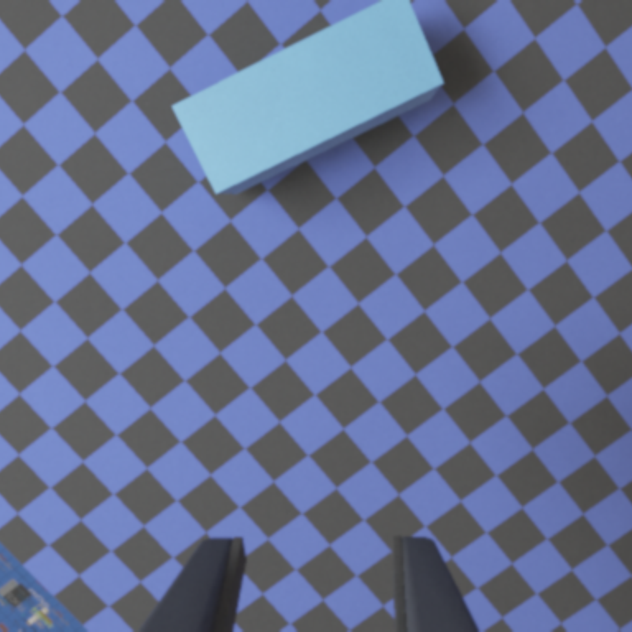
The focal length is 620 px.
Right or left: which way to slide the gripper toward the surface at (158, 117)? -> Left.
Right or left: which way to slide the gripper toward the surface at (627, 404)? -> Right.
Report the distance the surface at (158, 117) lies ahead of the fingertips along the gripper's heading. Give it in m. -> 0.167 m.
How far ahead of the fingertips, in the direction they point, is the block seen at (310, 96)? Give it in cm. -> 13.4 cm.
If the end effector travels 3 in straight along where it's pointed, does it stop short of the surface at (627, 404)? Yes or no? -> Yes.
